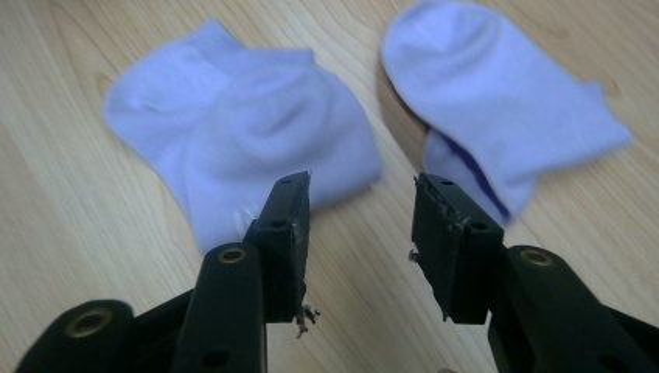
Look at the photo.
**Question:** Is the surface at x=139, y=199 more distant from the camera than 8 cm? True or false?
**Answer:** true

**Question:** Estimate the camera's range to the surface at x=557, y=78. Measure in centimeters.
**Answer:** Looks like 16.8 cm.

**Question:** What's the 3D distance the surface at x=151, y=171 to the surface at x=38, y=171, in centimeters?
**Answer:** Straight line: 4.9 cm.

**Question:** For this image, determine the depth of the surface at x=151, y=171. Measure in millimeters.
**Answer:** It's 155 mm away.

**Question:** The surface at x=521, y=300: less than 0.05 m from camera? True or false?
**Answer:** false

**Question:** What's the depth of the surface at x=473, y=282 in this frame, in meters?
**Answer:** Its depth is about 0.075 m.

